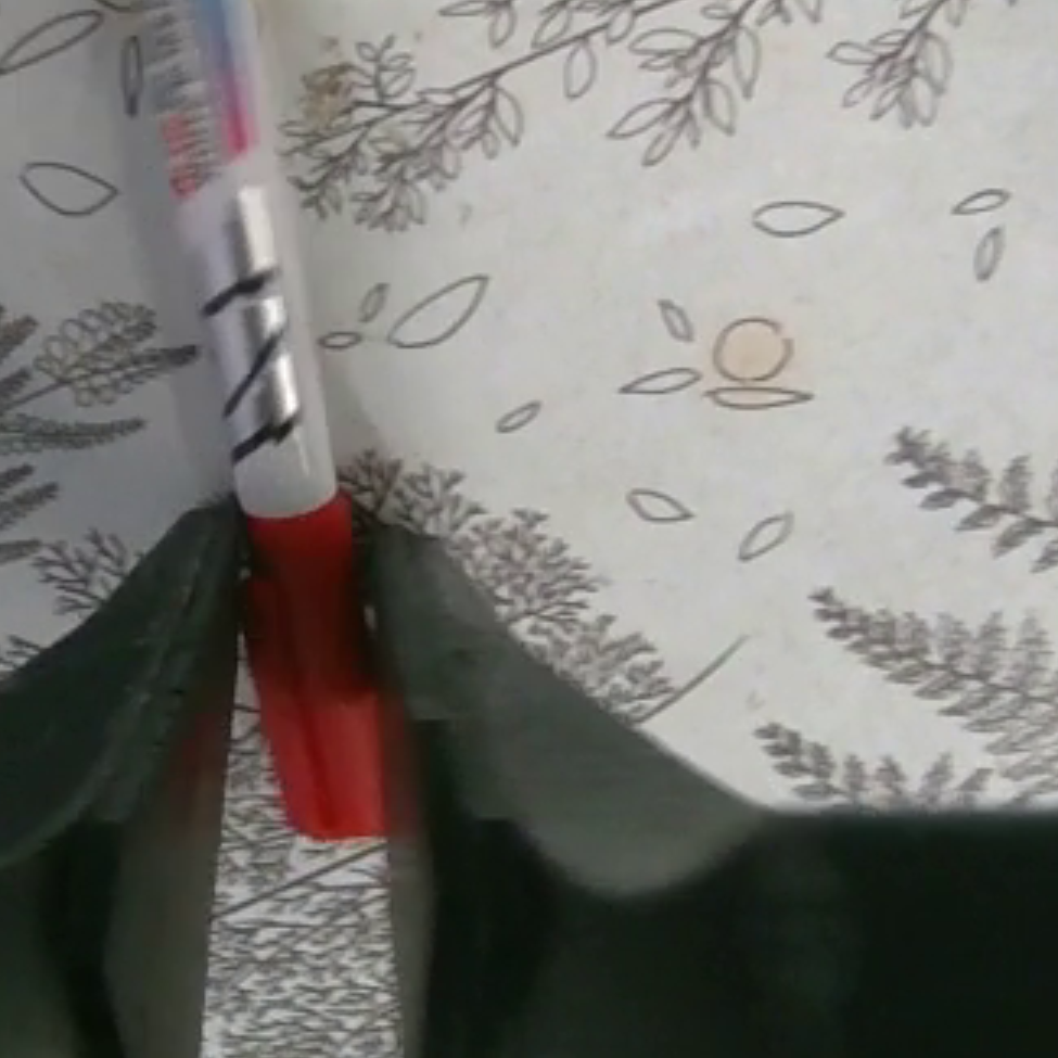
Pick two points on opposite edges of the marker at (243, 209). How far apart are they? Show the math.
Real size: about 1.1 cm
Endpoints: (178, 222), (290, 201)
Size in the image = sqrt((290 - 178)^2 + (222 - 201)^2) = 114 px
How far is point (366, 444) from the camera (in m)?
0.147
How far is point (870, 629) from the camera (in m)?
0.154
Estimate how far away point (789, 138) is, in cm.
13.4
